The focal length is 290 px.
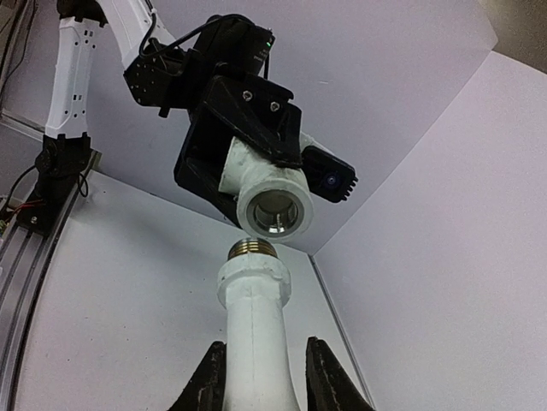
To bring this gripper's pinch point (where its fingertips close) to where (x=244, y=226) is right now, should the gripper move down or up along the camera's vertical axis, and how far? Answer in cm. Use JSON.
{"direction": "up", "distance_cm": 4.1}

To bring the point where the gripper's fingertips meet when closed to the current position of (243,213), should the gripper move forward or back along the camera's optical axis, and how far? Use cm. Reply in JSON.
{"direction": "forward", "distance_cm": 4.8}

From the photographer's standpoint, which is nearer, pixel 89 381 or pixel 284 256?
pixel 89 381

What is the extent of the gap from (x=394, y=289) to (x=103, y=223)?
2.362 ft

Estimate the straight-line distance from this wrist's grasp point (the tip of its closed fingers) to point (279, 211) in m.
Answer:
0.071

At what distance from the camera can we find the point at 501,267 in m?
0.503

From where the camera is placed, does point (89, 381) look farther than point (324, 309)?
No

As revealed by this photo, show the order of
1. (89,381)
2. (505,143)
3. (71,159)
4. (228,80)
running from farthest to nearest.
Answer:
1. (505,143)
2. (71,159)
3. (89,381)
4. (228,80)

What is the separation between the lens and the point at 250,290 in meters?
0.092

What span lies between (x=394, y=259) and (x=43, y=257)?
2.659 ft

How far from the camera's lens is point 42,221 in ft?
1.352

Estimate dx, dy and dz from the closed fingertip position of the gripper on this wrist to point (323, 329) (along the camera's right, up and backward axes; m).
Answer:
(0.143, -0.267, -0.617)

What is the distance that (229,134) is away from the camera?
0.671 ft

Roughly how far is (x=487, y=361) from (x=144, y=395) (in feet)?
2.156

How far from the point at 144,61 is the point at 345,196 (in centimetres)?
24.9

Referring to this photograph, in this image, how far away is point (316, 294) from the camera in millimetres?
819

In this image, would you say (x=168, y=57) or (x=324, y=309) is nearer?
(x=168, y=57)

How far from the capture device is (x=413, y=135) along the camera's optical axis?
2.637 feet

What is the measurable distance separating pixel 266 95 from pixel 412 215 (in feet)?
2.320

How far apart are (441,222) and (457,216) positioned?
0.048 metres

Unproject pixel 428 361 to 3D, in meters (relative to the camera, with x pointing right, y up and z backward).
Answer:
(0.379, -0.365, -0.555)

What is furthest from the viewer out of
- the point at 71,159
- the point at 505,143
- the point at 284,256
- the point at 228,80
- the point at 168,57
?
the point at 284,256

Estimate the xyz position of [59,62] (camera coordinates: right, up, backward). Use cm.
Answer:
(-32.0, 22.0, -33.8)

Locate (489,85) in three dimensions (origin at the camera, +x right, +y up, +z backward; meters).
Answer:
(0.651, 0.354, -0.644)

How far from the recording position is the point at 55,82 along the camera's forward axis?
1.143 feet

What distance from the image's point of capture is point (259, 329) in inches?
3.18

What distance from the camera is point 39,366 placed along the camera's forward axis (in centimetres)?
26.8
